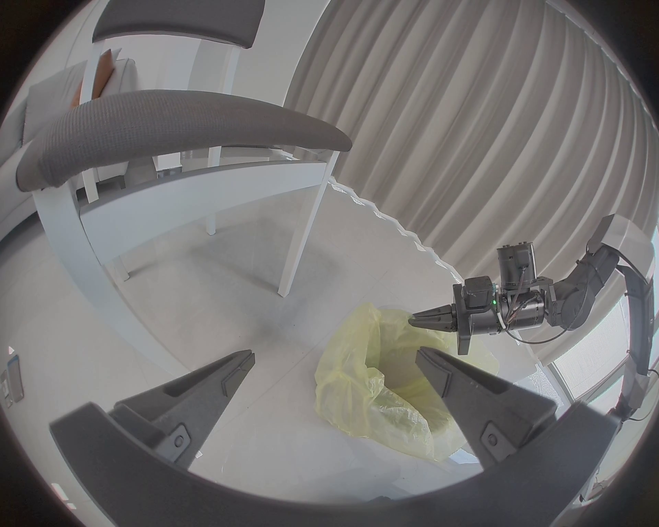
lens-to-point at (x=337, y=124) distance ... 1250 mm.
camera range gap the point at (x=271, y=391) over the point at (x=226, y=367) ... 278 mm.
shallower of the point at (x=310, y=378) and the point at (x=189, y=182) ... The point at (x=189, y=182).
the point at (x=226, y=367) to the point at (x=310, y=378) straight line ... 407 mm.
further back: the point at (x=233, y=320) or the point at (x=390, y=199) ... The point at (x=390, y=199).
